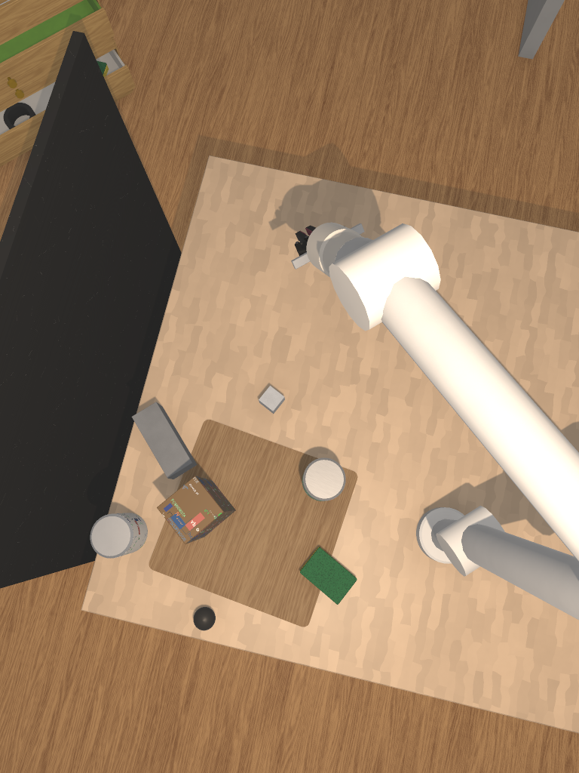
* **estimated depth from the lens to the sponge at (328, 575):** 107.3 cm
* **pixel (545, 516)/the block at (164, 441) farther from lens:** the block at (164, 441)
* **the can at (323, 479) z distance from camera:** 102.3 cm
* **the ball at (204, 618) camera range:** 105.0 cm
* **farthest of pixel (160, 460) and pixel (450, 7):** pixel (450, 7)
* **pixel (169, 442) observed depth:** 108.9 cm
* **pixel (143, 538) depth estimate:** 108.7 cm
